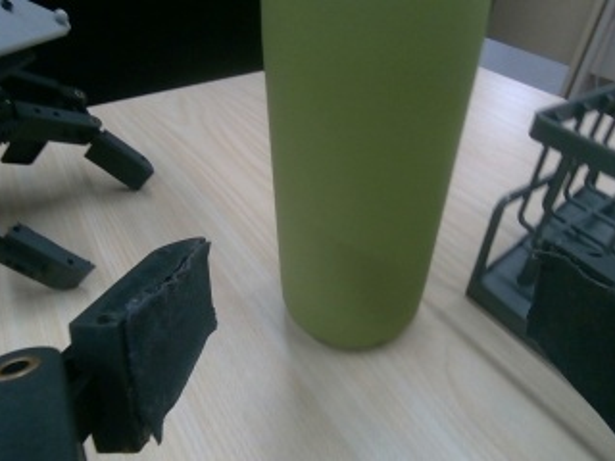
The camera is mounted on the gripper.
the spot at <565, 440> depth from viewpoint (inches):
6
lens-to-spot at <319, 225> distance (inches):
6
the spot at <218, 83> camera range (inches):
18
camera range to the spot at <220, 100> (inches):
16
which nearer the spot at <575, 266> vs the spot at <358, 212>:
spot at <575, 266>
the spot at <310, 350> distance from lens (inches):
8
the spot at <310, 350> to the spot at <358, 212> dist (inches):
3
